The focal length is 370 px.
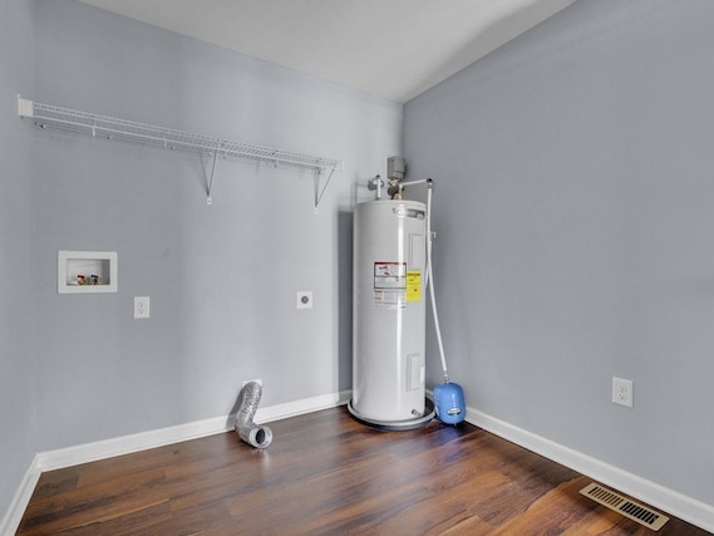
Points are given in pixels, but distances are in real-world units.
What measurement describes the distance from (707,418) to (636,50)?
1.65 m

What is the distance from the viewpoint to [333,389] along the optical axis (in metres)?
2.82

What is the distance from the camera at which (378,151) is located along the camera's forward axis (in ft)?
9.99

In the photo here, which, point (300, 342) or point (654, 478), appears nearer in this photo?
point (654, 478)

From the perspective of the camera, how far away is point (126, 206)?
2054 millimetres

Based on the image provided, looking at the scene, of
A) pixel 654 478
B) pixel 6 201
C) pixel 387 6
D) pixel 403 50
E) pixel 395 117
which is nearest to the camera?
pixel 6 201

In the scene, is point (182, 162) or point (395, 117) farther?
point (395, 117)

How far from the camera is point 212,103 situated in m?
2.32

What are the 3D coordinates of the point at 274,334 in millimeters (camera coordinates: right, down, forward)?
(-569, 456, 2546)

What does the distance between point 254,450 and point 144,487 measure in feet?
1.86

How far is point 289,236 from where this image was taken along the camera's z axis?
261 cm

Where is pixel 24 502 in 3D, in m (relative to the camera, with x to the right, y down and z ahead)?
(-1.44, 1.01, 1.59)

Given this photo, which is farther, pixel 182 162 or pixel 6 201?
pixel 182 162

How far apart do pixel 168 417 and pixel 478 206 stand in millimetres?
2355

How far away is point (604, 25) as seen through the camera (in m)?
1.88

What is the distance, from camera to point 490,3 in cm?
198

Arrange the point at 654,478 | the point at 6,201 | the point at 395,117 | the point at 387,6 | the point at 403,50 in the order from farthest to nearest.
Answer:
the point at 395,117
the point at 403,50
the point at 387,6
the point at 654,478
the point at 6,201

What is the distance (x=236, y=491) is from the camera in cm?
174

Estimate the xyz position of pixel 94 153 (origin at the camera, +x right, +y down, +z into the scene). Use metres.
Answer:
(-1.41, -0.61, 1.98)

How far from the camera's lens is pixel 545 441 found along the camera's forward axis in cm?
213

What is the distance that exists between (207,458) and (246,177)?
1.69 metres

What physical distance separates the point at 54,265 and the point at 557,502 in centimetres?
267

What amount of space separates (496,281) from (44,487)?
8.65 feet
